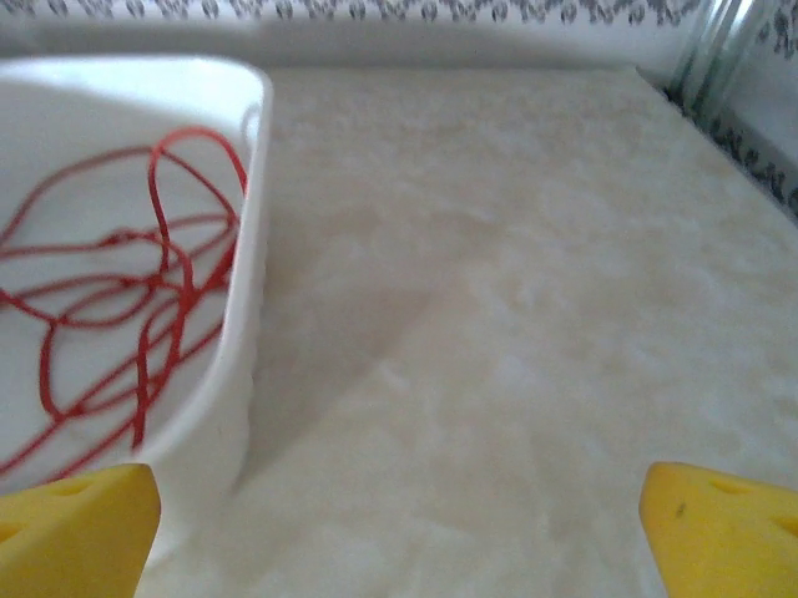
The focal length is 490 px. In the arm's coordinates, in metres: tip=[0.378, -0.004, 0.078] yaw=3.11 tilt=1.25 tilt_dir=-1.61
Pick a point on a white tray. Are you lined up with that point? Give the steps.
White tray: at (72, 109)
Spot straight below the gripper: (397, 597)
Offset right in the picture ≈ -0.172 m
Offset up in the picture ≈ 0.214 m
Picture right, in the arm's axes = (cos(yaw), sin(yaw)) = (cos(3.11), sin(3.11)) = (-1.000, 0.032)
Picture up, in the arm's axes = (-sin(yaw), cos(yaw)) = (-0.032, -1.000)
Move = offset right · picture right + offset up · picture up = -0.172 · (-1.000, 0.032) + 0.214 · (-0.032, -1.000) = (0.165, -0.220) m
Target = tip + move = (0.378, -0.004) + (0.165, -0.220) = (0.543, -0.224) m
Distance to move = √(0.165² + (-0.220)²) = 0.275 m
Lined up (within 0.02 m)? 0.275 ≥ 0.02, so no
